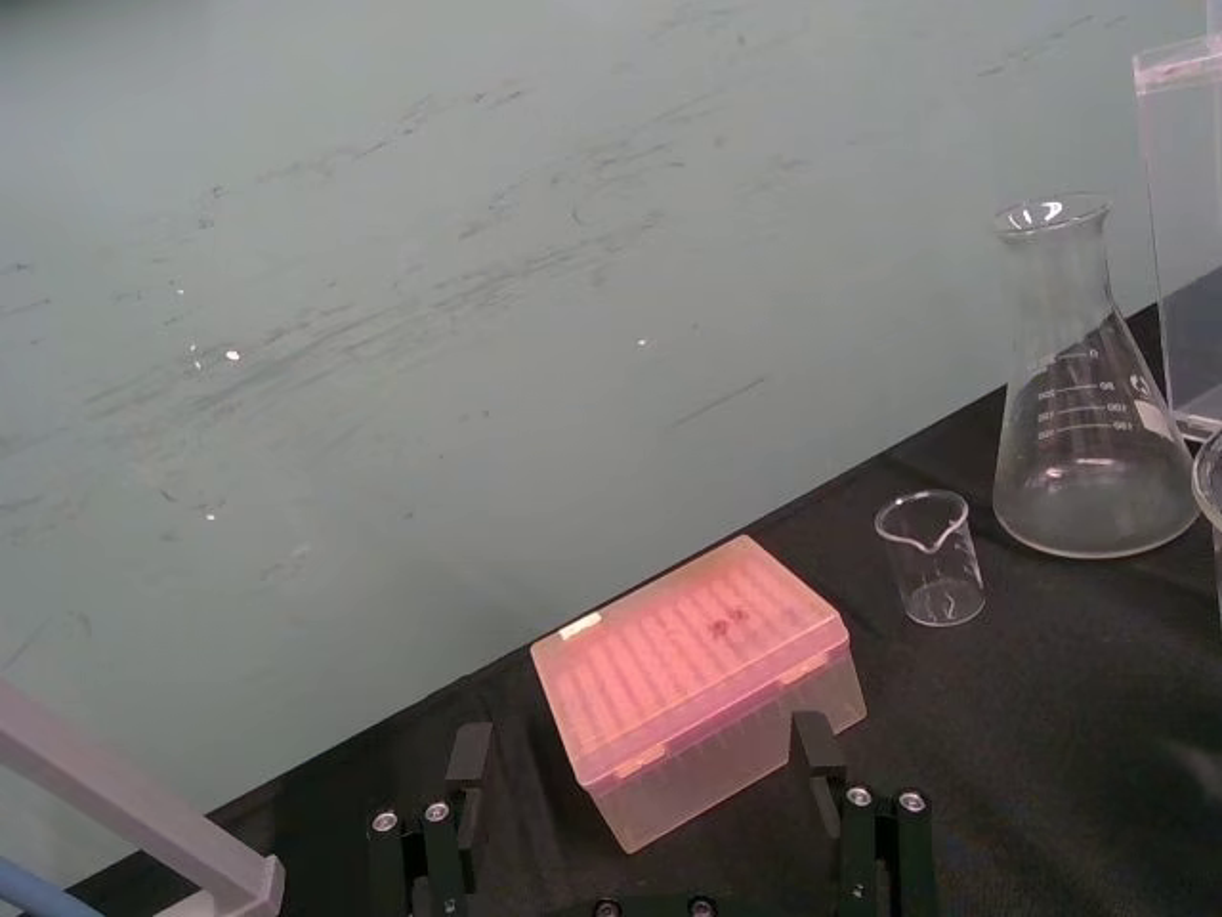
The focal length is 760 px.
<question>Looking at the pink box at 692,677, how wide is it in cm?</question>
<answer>11.3cm</answer>
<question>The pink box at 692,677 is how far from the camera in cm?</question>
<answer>29.0cm</answer>
